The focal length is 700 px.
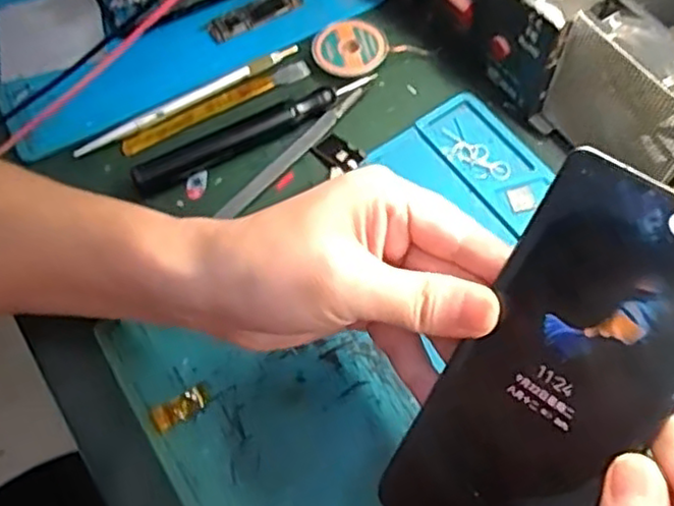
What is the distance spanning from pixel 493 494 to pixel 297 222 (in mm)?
123

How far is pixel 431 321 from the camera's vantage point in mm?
258

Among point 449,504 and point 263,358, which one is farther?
point 263,358

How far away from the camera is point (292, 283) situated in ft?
0.828

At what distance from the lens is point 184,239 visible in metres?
0.280

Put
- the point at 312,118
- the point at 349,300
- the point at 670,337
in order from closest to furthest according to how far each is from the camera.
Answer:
1. the point at 670,337
2. the point at 349,300
3. the point at 312,118

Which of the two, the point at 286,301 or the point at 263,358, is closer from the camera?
the point at 286,301

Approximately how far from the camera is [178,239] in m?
0.281

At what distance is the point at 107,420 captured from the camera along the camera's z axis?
1.156 ft

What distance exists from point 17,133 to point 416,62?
240 millimetres

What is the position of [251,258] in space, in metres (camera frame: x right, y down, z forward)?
(-0.032, 0.002, 0.264)

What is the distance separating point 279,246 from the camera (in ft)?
0.861

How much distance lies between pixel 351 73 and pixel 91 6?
0.188 meters

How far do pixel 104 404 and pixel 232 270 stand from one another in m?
0.136

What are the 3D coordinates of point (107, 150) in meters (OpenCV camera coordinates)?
(-0.135, -0.061, 0.413)

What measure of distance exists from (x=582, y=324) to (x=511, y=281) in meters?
0.029

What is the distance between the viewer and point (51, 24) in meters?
0.456

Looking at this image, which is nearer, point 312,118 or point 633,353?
point 633,353

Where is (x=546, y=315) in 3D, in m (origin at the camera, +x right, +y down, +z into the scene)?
(0.074, 0.022, 0.246)

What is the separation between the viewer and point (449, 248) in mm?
268

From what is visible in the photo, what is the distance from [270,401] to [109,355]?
0.087 metres

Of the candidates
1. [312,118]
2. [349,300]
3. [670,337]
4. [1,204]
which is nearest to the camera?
[670,337]

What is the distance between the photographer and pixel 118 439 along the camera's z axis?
1.147 ft
